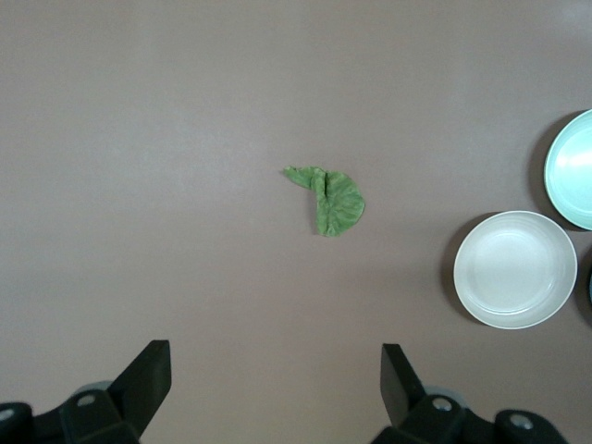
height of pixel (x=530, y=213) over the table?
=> It's 2.6 cm up.
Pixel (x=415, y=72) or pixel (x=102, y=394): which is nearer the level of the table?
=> It's pixel (x=415, y=72).
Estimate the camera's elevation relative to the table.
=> It's 60.9 cm up.
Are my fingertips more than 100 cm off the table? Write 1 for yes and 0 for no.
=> 0
